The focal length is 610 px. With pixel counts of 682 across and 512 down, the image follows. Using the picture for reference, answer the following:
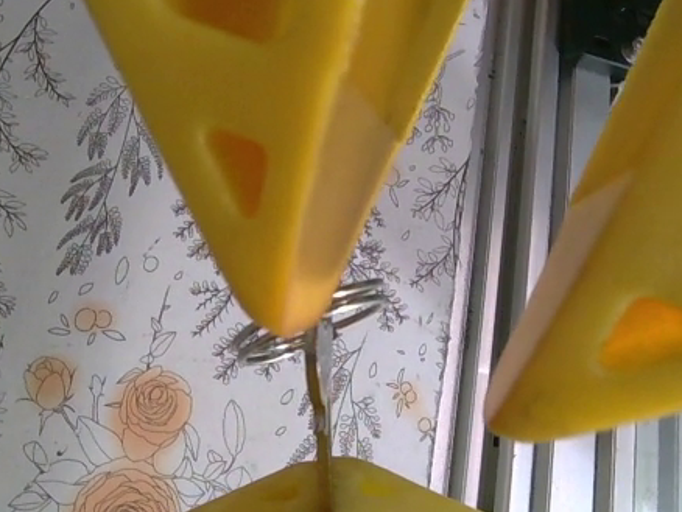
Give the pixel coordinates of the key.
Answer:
(318,394)

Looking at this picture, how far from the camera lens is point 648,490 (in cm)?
26.4

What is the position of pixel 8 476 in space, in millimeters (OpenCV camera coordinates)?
(-117, 78, 205)

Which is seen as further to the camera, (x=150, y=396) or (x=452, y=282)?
(x=452, y=282)

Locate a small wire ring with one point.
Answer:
(344, 304)

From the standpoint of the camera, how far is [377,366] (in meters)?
0.249

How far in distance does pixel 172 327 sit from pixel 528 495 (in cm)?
16.1

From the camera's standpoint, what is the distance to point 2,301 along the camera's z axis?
0.722ft

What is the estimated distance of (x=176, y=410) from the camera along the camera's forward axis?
8.86 inches

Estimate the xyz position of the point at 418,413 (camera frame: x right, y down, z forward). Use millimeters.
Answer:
(31, 64, 248)

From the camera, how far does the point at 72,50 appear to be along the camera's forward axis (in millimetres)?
252

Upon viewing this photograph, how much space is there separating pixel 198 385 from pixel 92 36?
0.508 ft

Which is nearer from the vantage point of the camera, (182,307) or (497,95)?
(182,307)

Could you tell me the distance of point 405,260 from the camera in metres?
0.264

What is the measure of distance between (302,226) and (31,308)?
0.210 m

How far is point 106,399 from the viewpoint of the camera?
0.220 meters

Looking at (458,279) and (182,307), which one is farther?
(458,279)

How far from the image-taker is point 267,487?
8.0 centimetres

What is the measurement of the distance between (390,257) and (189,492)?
124mm
